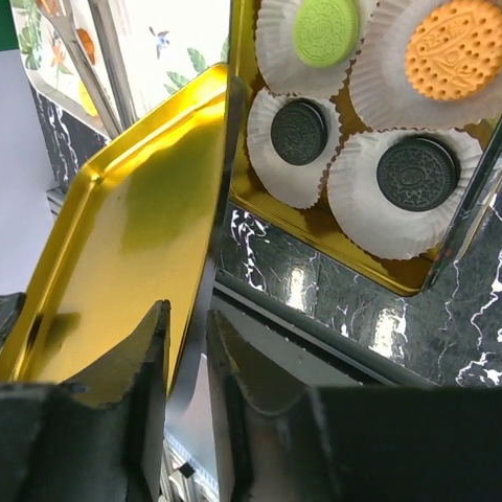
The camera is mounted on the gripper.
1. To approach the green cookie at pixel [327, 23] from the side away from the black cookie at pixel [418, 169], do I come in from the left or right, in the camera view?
left
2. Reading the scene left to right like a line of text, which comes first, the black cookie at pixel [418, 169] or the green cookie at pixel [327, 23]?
the green cookie
